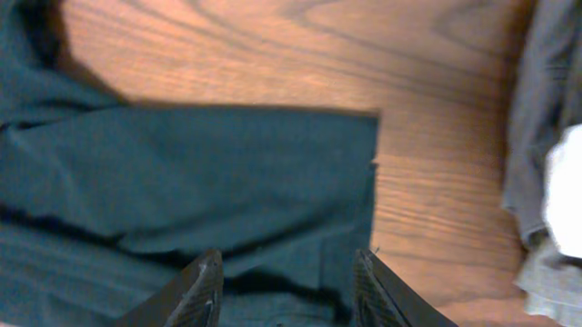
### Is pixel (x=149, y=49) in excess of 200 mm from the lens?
yep

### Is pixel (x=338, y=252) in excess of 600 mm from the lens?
nope

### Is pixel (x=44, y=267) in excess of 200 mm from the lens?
yep

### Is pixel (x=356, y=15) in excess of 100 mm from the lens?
yep

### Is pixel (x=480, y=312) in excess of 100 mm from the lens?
yep

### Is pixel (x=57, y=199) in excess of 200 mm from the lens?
yep

